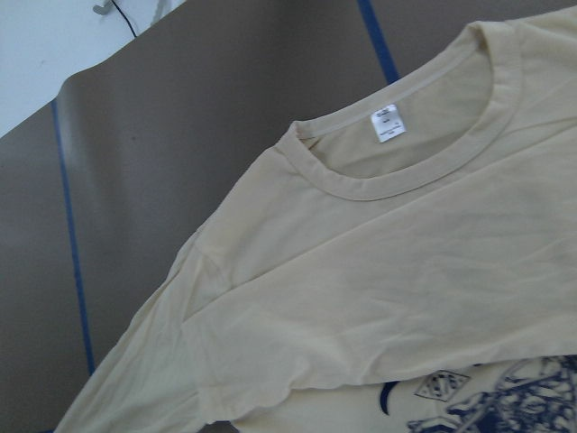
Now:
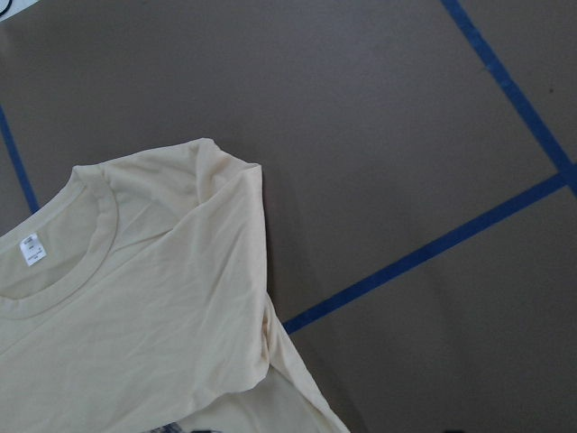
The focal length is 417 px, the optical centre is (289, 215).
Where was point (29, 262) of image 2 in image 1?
[381, 138]
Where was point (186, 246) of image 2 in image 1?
out of view
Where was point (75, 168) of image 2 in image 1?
[474, 24]
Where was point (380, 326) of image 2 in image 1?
out of view
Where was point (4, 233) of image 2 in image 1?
[348, 103]
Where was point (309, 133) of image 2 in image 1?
out of view
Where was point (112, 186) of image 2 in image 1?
[524, 49]
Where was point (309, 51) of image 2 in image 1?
out of view
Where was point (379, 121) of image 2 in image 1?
out of view
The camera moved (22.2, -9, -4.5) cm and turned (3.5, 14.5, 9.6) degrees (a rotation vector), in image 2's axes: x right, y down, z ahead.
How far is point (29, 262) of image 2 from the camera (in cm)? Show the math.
In image 1: (381, 138)
Lens distortion: small
With the camera's turn undone = (381, 138) rotated by (-3.5, -14.5, -9.6) degrees = (263, 160)
Shift in x = 263 - 29 = 234 px
Pixels from centre = 263 - 289 = -26 px
Depth = (focal length * move right - pixels from centre * move ahead) / shift = (417 * 22.2 - (-26) * (-4.5)) / 234 = (9257.4 - 117) / 234 = 9140.4 / 234 = 39.1 cm
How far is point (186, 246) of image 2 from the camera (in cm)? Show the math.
In image 1: out of view, so can't triangulate
Depth by eye ≈ 34.7 cm
